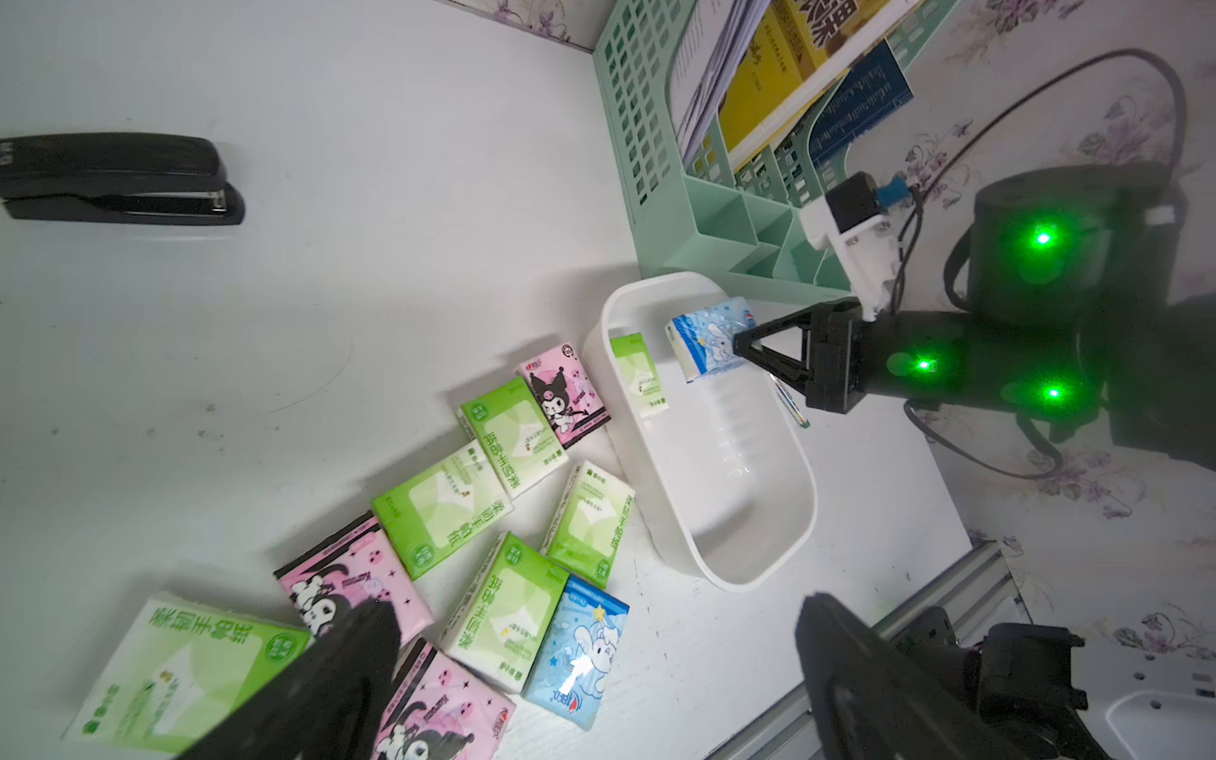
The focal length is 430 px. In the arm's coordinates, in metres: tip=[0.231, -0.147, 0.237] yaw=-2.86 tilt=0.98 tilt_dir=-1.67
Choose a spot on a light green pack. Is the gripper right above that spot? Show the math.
Light green pack: at (496, 629)
Going straight down, the gripper lands at: (431, 587)
Gap right in the image: about 0.036 m
Gap up in the image: about -0.022 m
Image right, in the arm's axes = (cos(yaw), sin(yaw)) = (cos(-2.86), sin(-2.86)) = (-0.961, -0.278)
Image up, in the arm's axes = (-sin(yaw), cos(yaw)) = (0.278, -0.961)
Move = gap right * image right + gap up * image up = 0.036 * (-0.961, -0.278) + (-0.022) * (0.278, -0.961) = (-0.041, 0.011) m
Goal = tip + move = (0.231, -0.147) + (-0.041, 0.011) = (0.190, -0.136) m
Distance to move = sqrt((-0.041)^2 + 0.011^2) = 0.042 m
Lined up (within 0.02 m)? 0.042 >= 0.02, so no
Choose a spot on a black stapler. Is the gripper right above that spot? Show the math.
Black stapler: at (124, 178)
Going straight down, the gripper lands at: (431, 587)
Gap right in the image: about -0.202 m
Gap up in the image: about 0.203 m
Image right, in the arm's axes = (cos(yaw), sin(yaw)) = (cos(-2.86), sin(-2.86)) = (-0.961, -0.278)
Image up, in the arm's axes = (-sin(yaw), cos(yaw)) = (0.278, -0.961)
Move = gap right * image right + gap up * image up = -0.202 * (-0.961, -0.278) + 0.203 * (0.278, -0.961) = (0.251, -0.139) m
Goal = tip + move = (0.231, -0.147) + (0.251, -0.139) = (0.482, -0.286) m
Distance to move = sqrt(0.251^2 + (-0.139)^2) = 0.287 m
Lined up (within 0.02 m)? 0.287 >= 0.02, so no
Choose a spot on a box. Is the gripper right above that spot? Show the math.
Box: at (449, 502)
Going straight down, the gripper lands at: (431, 587)
Gap right in the image: about 0.000 m
Gap up in the image: about 0.047 m
Image right, in the arm's axes = (cos(yaw), sin(yaw)) = (cos(-2.86), sin(-2.86)) = (-0.961, -0.278)
Image up, in the arm's axes = (-sin(yaw), cos(yaw)) = (0.278, -0.961)
Move = gap right * image right + gap up * image up = 0.000 * (-0.961, -0.278) + 0.047 * (0.278, -0.961) = (0.013, -0.045) m
Goal = tip + move = (0.231, -0.147) + (0.013, -0.045) = (0.244, -0.192) m
Distance to move = sqrt(0.013^2 + (-0.045)^2) = 0.047 m
Lined up (within 0.02 m)? 0.047 >= 0.02, so no
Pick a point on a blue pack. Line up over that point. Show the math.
Blue pack: at (580, 642)
Going straight down, the gripper lands at: (431, 587)
Gap right in the image: about 0.095 m
Gap up in the image: about -0.033 m
Image right, in the arm's axes = (cos(yaw), sin(yaw)) = (cos(-2.86), sin(-2.86)) = (-0.961, -0.278)
Image up, in the arm's axes = (-sin(yaw), cos(yaw)) = (0.278, -0.961)
Move = gap right * image right + gap up * image up = 0.095 * (-0.961, -0.278) + (-0.033) * (0.278, -0.961) = (-0.100, 0.005) m
Goal = tip + move = (0.231, -0.147) + (-0.100, 0.005) = (0.131, -0.142) m
Distance to move = sqrt((-0.100)^2 + 0.005^2) = 0.100 m
Lined up before the move (within 0.02 m)? 0.100 >= 0.02, so no
